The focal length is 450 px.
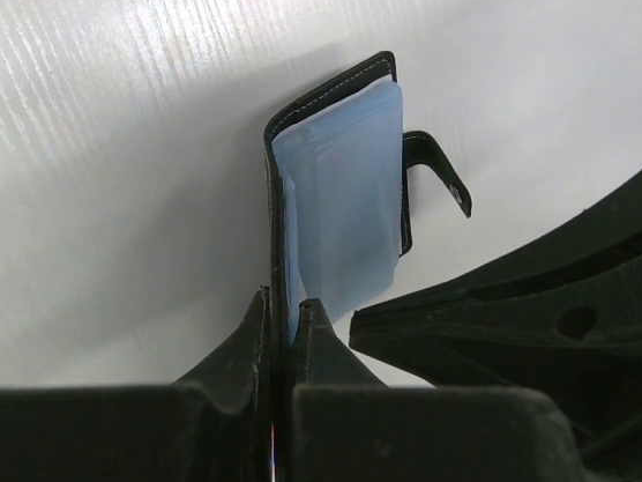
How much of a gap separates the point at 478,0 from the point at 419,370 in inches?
7.66

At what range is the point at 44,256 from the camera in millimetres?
151

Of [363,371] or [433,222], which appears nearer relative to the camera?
[363,371]

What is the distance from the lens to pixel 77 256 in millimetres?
156

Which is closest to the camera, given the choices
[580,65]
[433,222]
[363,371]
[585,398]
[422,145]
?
[363,371]

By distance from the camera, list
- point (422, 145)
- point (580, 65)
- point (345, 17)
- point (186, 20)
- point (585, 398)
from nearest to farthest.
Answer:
point (585, 398), point (186, 20), point (345, 17), point (422, 145), point (580, 65)

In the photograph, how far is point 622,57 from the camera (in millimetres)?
326

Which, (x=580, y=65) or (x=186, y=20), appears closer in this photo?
(x=186, y=20)

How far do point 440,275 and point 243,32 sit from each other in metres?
0.168

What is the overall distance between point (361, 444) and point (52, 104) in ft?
0.508

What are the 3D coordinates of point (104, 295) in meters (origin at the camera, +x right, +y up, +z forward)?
(-0.079, -0.020, 0.164)

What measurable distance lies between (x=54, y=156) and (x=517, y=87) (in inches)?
9.66

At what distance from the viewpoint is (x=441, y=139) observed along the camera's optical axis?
24.2cm

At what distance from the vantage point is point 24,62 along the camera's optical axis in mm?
137

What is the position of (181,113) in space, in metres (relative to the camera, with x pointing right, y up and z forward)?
(-0.051, 0.047, 0.166)

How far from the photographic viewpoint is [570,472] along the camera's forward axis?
3.0cm

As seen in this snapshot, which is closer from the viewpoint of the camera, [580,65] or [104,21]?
[104,21]

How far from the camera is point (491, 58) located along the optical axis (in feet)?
0.822

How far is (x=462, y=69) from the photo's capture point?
240mm

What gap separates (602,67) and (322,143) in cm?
25.9

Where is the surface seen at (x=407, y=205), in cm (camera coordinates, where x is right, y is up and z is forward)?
(4.4, 1.8, 23.3)

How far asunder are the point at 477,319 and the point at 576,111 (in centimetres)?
24.9

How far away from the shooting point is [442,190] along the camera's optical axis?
0.824 feet
